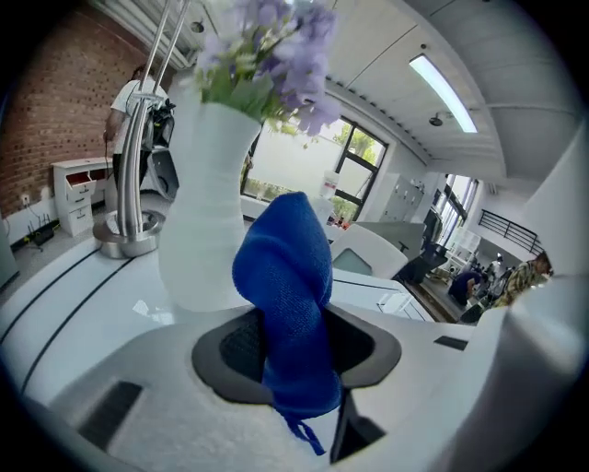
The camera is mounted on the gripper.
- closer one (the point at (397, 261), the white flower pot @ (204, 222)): The white flower pot @ (204, 222)
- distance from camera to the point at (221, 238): 0.124 m
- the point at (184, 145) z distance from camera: 0.080 m
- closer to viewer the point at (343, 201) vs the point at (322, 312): The point at (322, 312)
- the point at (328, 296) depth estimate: 0.088 m
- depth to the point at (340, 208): 2.969 m
